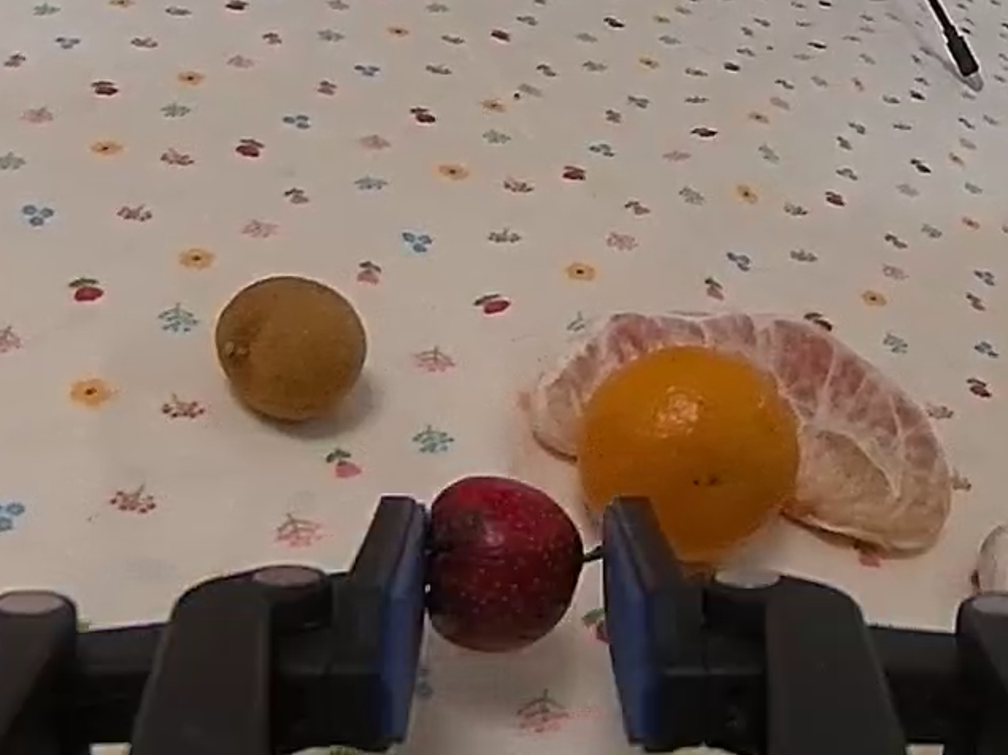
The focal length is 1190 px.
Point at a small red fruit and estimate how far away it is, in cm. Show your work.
Position in the image: (502, 549)
Opposite edges: (504, 478), (504, 649)
Apparent span = 649 - 478 = 171 px
Physical span ≈ 2.3 cm
Depth = focal length * physical span / apparent span = 1190 * 2.3 / 171 = 16.0 cm
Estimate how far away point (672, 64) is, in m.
0.41
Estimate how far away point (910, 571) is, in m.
0.23
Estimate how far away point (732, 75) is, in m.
0.42
